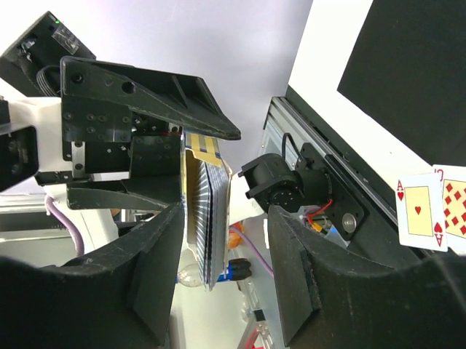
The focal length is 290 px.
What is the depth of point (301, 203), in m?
0.479
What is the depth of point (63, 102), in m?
0.201
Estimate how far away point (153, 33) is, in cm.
54.8
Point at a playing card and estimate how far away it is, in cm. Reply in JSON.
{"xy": [419, 210], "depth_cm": 34.1}
